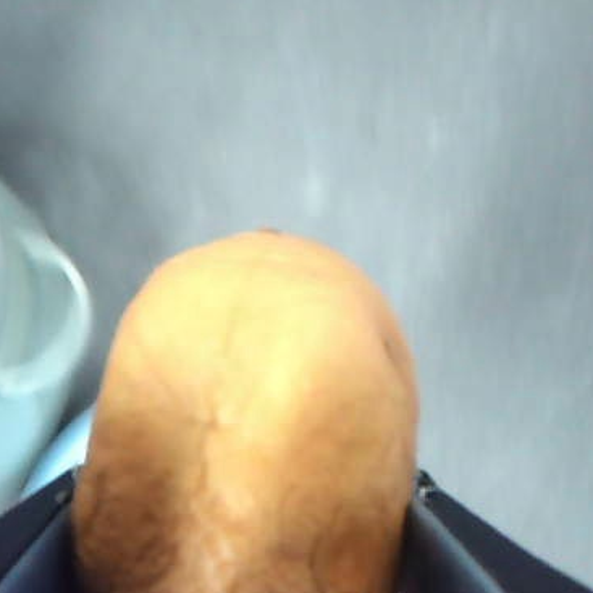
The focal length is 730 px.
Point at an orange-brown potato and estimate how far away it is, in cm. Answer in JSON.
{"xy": [243, 475], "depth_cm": 9.1}
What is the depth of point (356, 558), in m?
0.10
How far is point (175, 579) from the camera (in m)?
0.09
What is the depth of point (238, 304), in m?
0.10
